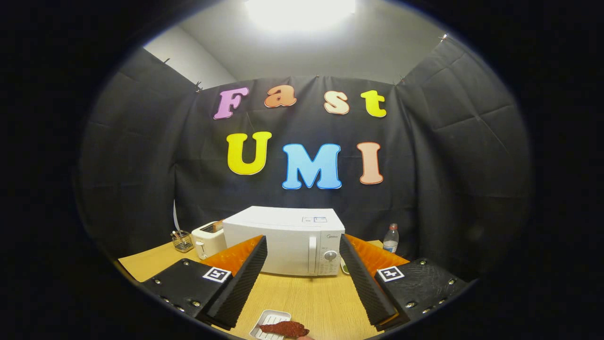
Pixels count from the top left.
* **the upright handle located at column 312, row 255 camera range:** 16.0 in
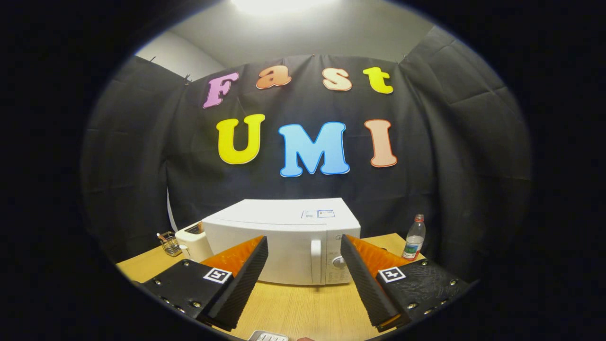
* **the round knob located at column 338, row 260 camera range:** 11.5 in
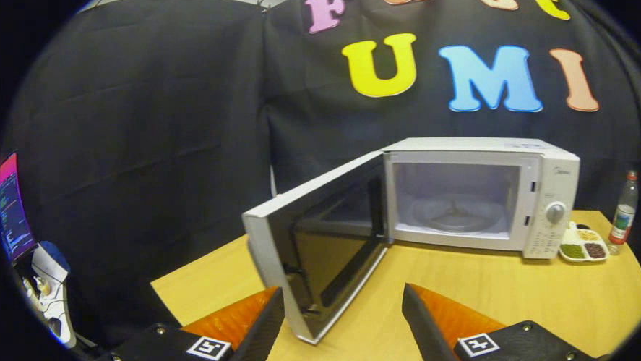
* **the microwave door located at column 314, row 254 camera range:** 10.5 in
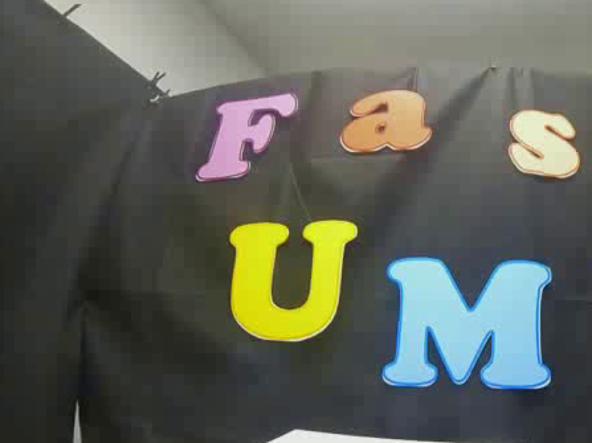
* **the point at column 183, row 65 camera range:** 91.6 in
